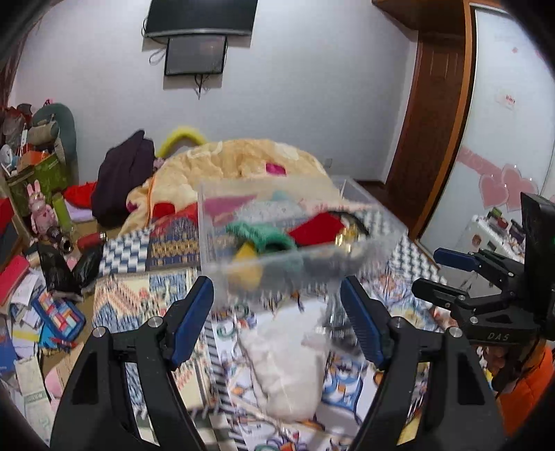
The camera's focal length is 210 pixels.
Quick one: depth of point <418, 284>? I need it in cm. 15.0 cm
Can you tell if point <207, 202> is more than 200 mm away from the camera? yes
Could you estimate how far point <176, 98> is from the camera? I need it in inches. 45.8 in
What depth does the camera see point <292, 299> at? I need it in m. 0.240 m
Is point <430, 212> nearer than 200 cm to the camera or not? yes
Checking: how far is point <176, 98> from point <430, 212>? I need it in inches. 76.4 in
